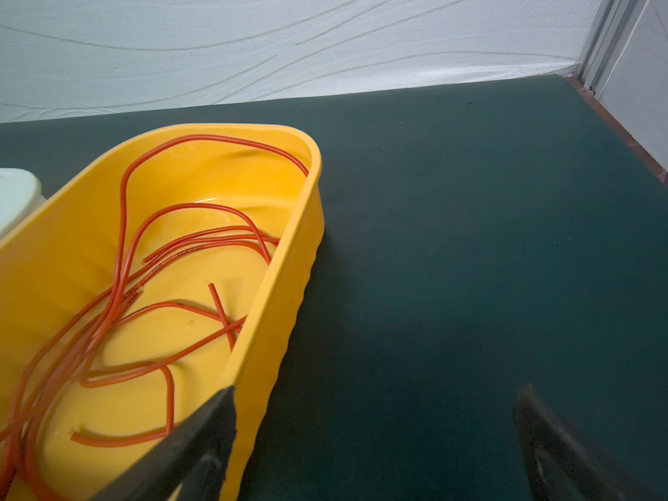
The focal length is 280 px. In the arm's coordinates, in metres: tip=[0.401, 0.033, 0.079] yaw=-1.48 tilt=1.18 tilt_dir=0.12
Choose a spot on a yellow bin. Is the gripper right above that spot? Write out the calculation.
Yellow bin: at (47, 269)
Where the gripper would land: (381, 437)
Offset right in the image ~ -0.196 m
Offset up in the image ~ 0.078 m
Image right, in the arm's axes = (cos(yaw), sin(yaw)) = (cos(-1.48), sin(-1.48)) = (0.091, -0.996)
Image up, in the arm's axes = (-sin(yaw), cos(yaw)) = (0.996, 0.091)
Move = offset right * image right + offset up * image up = -0.196 * (0.091, -0.996) + 0.078 * (0.996, 0.091) = (0.060, 0.202) m
Goal = tip + move = (0.401, 0.033) + (0.060, 0.202) = (0.461, 0.235) m
Distance to move = sqrt(0.060**2 + 0.202**2) = 0.211 m
Lined up (within 0.02 m)? 0.211 >= 0.02, so no
